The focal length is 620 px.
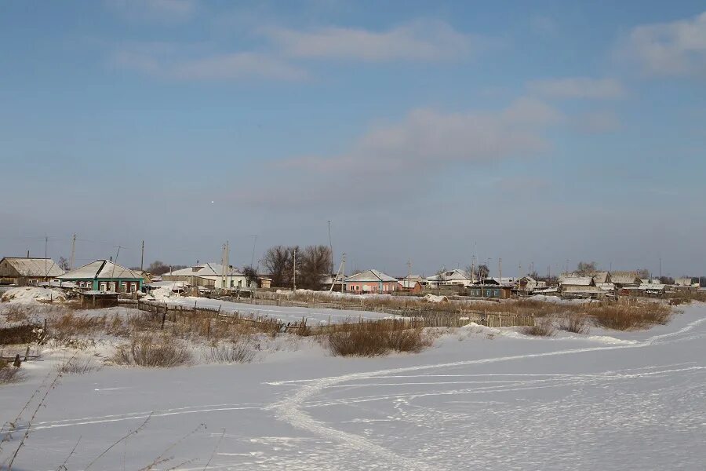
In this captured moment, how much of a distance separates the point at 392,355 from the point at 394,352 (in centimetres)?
32

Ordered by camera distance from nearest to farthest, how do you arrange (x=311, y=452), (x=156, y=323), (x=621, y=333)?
(x=311, y=452) < (x=156, y=323) < (x=621, y=333)

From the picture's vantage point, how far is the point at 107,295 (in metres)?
44.9

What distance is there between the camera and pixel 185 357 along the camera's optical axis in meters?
18.7

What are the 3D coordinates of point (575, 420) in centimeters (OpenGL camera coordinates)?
(397, -330, -1111)

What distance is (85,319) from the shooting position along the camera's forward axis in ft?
91.0

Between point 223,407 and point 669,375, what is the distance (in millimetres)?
12363

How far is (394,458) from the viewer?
28.1ft

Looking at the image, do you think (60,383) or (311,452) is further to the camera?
(60,383)

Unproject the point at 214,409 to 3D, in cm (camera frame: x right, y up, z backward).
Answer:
(-268, -336, -1202)

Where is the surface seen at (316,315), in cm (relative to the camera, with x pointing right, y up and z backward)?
(-258, -562, -4391)

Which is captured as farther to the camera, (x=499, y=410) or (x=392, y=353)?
(x=392, y=353)

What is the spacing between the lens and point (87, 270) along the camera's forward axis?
64.9 meters

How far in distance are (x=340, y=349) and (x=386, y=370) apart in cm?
337

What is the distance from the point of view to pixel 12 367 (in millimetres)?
15078

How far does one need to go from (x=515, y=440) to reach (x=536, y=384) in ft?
21.7

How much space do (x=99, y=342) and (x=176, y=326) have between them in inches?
234

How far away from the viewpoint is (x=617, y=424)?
10.7 metres

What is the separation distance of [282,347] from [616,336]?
828 inches

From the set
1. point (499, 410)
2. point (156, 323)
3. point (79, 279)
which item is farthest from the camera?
point (79, 279)

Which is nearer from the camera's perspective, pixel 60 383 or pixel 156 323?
pixel 60 383

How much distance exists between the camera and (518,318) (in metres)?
35.7

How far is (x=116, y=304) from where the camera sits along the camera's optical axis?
42.3 m
